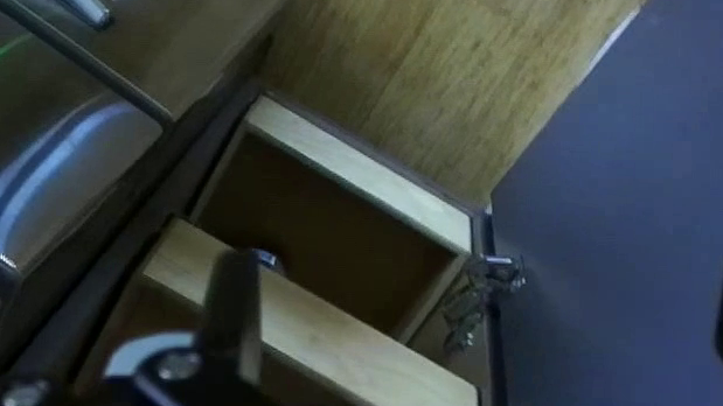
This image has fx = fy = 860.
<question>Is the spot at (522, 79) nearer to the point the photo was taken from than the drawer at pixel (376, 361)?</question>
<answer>no</answer>
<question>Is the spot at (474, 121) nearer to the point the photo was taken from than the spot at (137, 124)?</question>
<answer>no</answer>
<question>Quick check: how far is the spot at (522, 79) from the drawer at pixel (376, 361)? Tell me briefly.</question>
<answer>About 60.8 cm.</answer>
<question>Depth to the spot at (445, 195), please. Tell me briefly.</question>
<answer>Its depth is about 118.0 cm.</answer>
